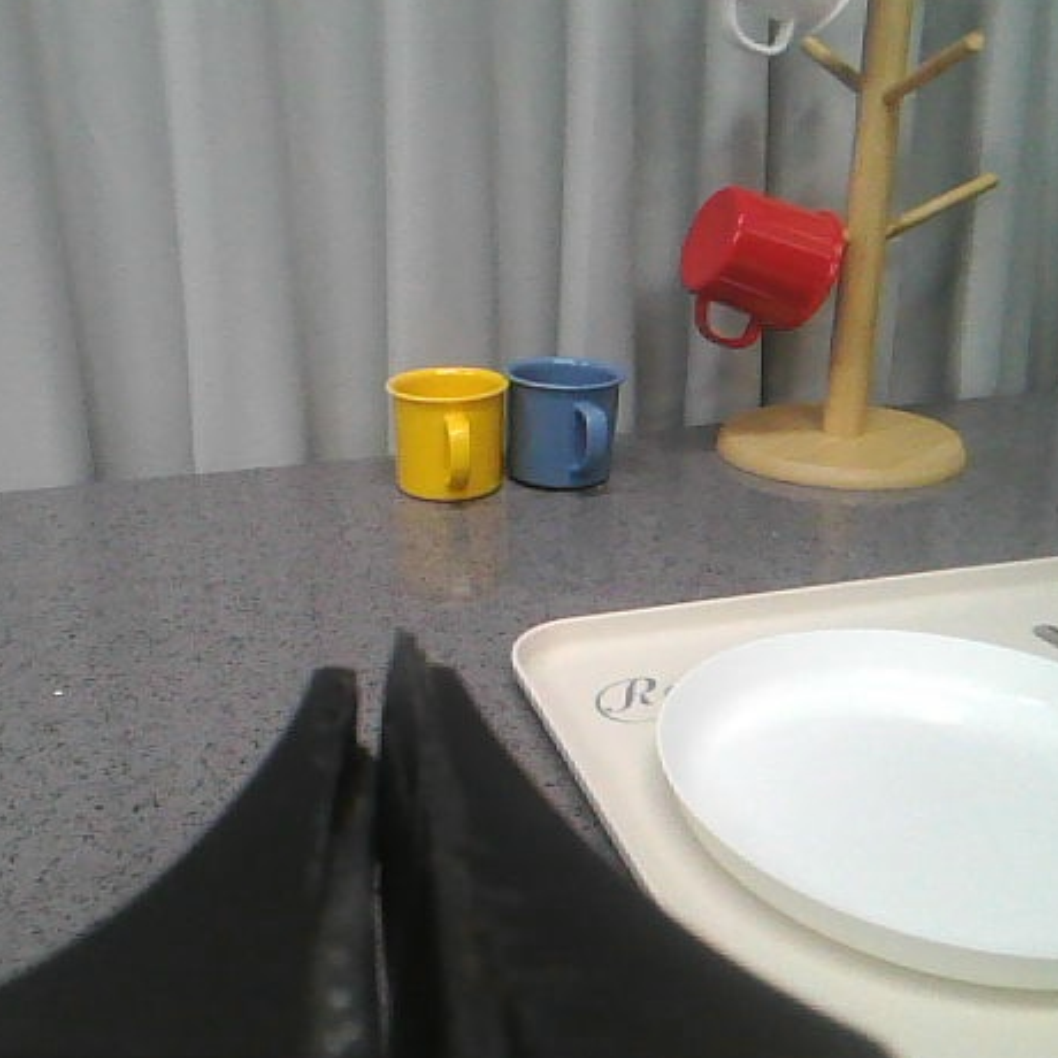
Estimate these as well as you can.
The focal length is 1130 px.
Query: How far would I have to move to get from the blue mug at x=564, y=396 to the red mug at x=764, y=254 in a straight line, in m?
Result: 0.140 meters
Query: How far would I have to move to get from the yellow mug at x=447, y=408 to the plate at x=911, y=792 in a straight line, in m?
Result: 0.344 meters
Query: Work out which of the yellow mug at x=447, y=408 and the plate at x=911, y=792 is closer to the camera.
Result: The plate
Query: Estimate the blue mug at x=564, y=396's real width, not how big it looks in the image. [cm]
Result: 6.7 centimeters
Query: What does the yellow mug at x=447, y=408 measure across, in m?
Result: 0.065 meters
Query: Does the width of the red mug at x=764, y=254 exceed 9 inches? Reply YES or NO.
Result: NO
